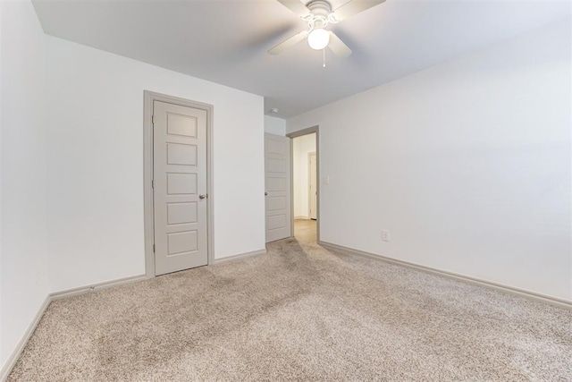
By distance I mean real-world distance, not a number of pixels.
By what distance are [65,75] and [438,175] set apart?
3.87 meters

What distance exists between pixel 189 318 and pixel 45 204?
1598 mm

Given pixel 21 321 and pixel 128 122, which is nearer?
pixel 21 321

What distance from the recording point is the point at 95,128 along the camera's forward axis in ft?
7.46

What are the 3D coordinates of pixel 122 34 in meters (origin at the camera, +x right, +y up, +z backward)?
(-1.43, 1.37, -2.07)

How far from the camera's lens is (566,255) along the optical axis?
1.94 meters

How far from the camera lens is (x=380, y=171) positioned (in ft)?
10.6

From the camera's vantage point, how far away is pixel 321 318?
1785 millimetres

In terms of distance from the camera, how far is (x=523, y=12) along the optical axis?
1.83 m

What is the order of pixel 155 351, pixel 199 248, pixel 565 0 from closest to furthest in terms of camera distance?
pixel 155 351, pixel 565 0, pixel 199 248

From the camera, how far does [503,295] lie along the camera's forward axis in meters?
2.17

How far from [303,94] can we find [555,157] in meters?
2.72

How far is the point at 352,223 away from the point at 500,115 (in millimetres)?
2066

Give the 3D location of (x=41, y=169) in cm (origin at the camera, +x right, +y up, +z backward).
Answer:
(-202, 18, -196)

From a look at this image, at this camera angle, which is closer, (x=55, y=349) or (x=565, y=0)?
(x=55, y=349)

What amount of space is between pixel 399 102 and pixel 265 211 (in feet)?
8.87

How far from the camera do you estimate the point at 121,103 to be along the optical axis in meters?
2.43

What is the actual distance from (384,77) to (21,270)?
12.4 ft

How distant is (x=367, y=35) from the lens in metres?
2.11

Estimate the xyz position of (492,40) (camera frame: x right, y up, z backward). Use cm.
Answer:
(192, 139, -220)

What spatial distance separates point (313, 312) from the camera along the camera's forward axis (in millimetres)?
1875

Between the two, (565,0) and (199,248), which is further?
(199,248)

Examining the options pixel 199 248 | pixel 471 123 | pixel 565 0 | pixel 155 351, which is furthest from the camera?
pixel 199 248
